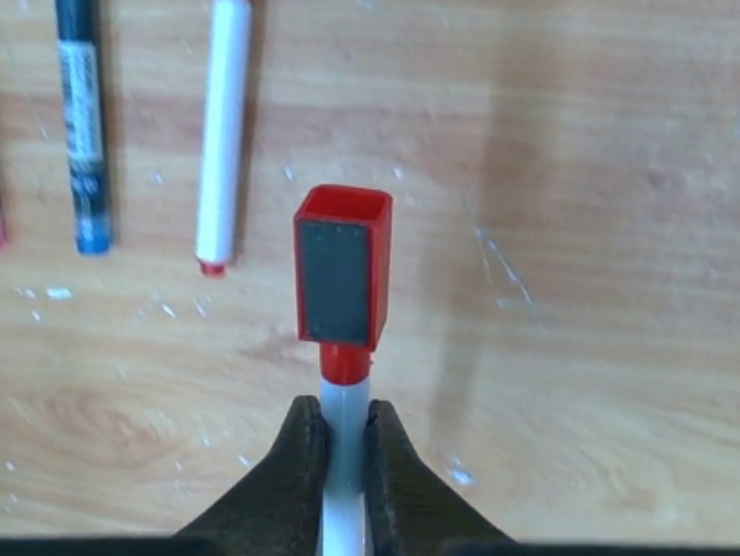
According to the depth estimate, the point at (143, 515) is 242 millimetres from the camera.
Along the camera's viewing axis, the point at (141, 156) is 196 millimetres out.
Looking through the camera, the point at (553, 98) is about 167 millimetres away.
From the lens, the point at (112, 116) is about 194 millimetres away.
